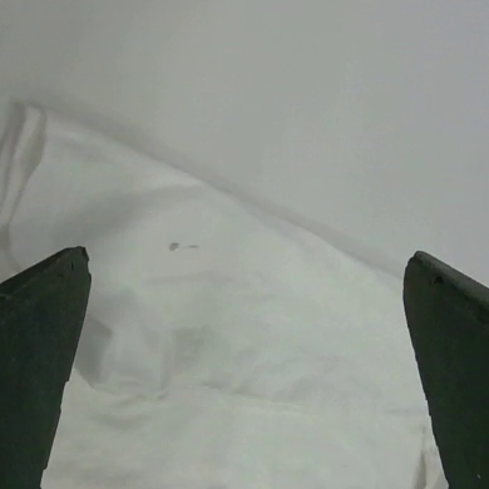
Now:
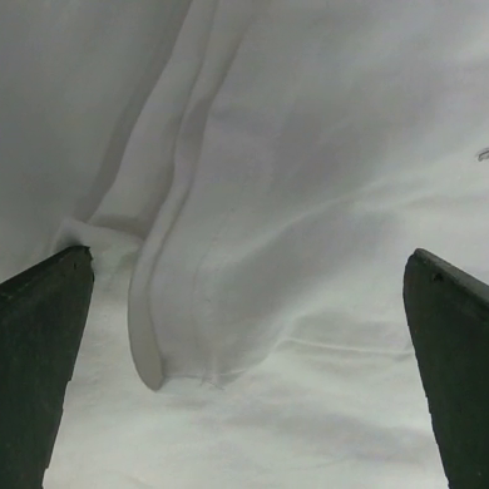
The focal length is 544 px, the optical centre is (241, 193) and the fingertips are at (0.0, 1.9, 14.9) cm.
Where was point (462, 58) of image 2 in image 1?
[141, 189]
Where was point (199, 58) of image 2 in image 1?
[1, 198]
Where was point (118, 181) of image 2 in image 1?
out of view
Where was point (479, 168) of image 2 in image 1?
[173, 256]
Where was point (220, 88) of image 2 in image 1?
[13, 216]
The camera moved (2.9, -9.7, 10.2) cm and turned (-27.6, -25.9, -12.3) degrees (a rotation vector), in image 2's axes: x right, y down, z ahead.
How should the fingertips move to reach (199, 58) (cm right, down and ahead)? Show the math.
Match in image 1: (1, 198)
Lens distortion: small
Corrected for the turn = (1, 198) rotated by (27.6, 25.9, 12.3) degrees = (285, -104)
Parallax in y = -104 - 58 = -162 px
Pixels from centre = -104 - 193 = -297 px
Depth = (focal length * move down - pixels from centre * move ahead) / parallax = (544 * (-9.7) - (-297) * 10.2) / (-162) = (-5276.8 - (-3029.4)) / (-162) = -2247.4 / (-162) = 13.9 cm
Right of the camera = (x - centre x) * depth / focal length = (199 - 241) * 13.9 / 544 = -1.1 cm
Down from the camera = (y - centre y) * depth / focal length = (58 - 193) * 13.9 / 544 = -3.4 cm
Offset = (right, down, depth) - fingertips = (-1.1, -3.4, 13.9) - (0.0, 1.9, 14.9) = (-1.1, -5.3, -1.0) cm
Between the fingers? no
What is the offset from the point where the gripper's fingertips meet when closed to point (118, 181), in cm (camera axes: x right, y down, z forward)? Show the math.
Match in image 1: out of view, so can't triangulate
Depth: about 14.4 cm
Right of the camera = (x - centre x) * depth / focal length = (118 - 241) * 14.4 / 544 = -3.3 cm
Down from the camera = (y - centre y) * depth / focal length = (181 - 193) * 14.4 / 544 = -0.3 cm
Offset = (right, down, depth) - fingertips = (-3.3, -0.3, 14.4) - (0.0, 1.9, 14.9) = (-3.3, -2.2, -0.5) cm
Between the fingers? no
